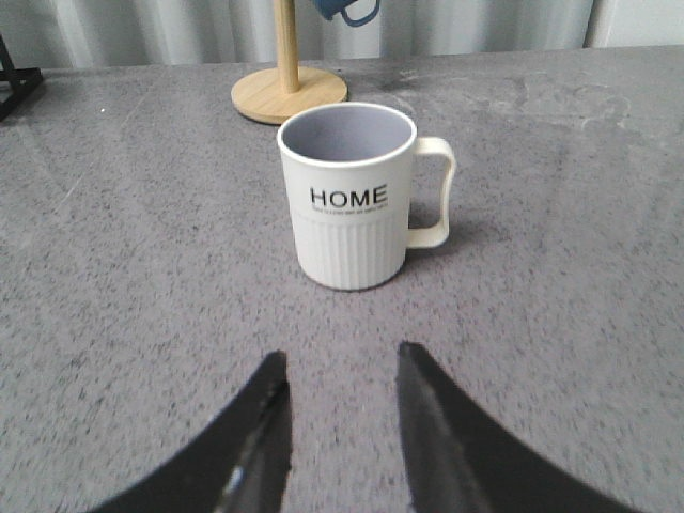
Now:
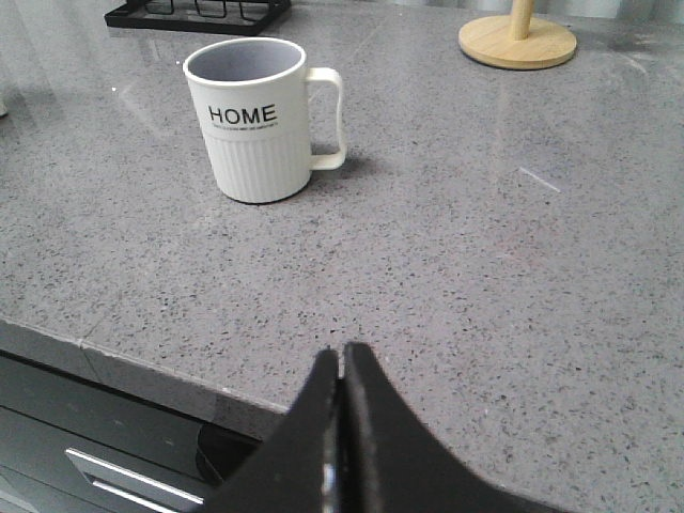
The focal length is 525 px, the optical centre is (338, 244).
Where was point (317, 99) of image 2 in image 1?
[77, 192]
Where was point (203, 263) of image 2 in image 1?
out of view
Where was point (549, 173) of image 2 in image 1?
hidden
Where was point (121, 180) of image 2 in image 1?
out of view
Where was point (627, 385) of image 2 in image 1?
hidden
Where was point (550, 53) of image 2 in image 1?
[324, 104]
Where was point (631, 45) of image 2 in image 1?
[397, 83]
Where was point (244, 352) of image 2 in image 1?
out of view
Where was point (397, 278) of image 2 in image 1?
[182, 414]
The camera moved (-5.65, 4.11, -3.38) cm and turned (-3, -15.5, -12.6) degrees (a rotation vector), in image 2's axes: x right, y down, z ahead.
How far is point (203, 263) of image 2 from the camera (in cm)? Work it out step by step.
Same point in image 1: out of view, so can't triangulate
Estimated depth ≈ 34.7 cm
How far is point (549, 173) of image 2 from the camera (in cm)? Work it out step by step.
Same point in image 1: hidden, so can't triangulate
Estimated depth ≈ 40.7 cm
